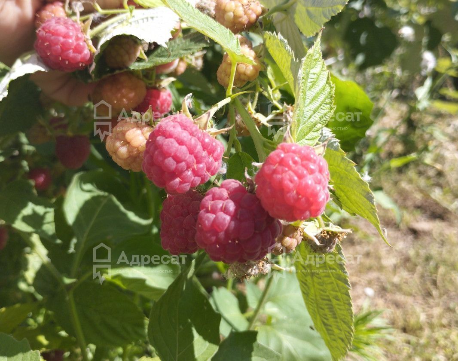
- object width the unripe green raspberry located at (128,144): 0.6 inches.
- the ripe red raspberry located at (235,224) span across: 0.9 inches.
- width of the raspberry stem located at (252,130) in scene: 0.1 inches.
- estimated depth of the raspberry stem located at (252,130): 7.0 inches.
